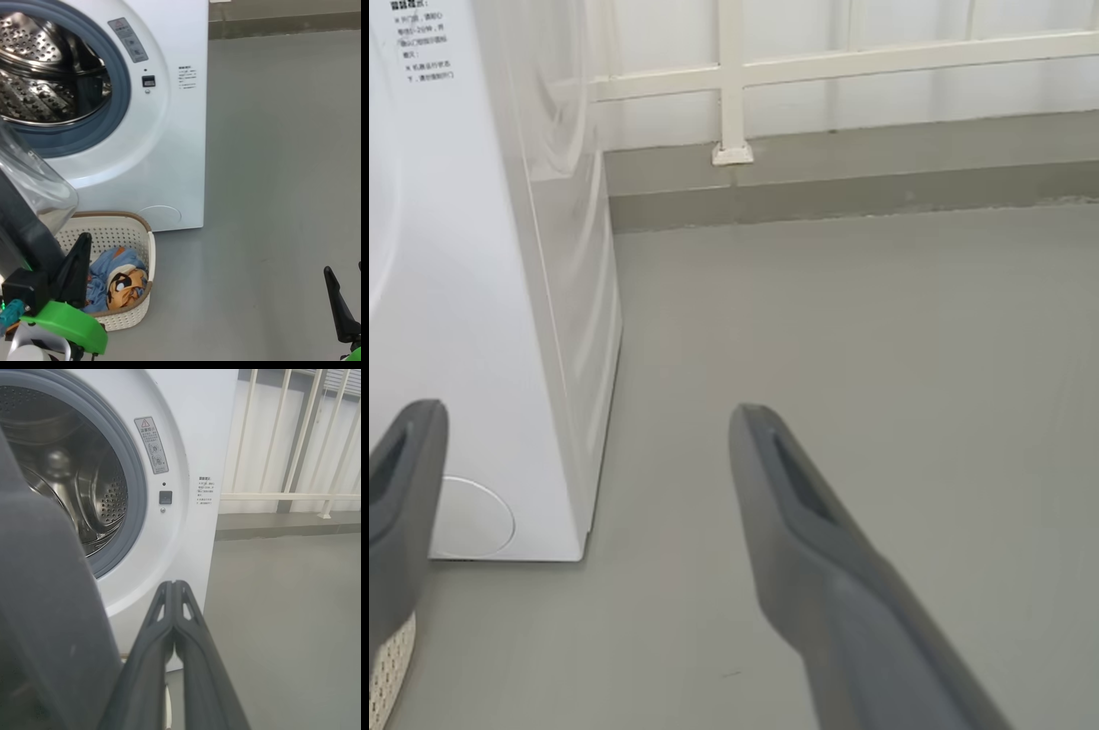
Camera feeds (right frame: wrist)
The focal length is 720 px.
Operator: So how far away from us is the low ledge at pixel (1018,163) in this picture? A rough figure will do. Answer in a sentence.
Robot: I'd say 116 centimeters.
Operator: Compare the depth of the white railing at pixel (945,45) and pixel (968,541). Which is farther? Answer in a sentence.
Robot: The white railing at pixel (945,45) sits farther back.
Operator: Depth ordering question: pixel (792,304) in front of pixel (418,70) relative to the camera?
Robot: no
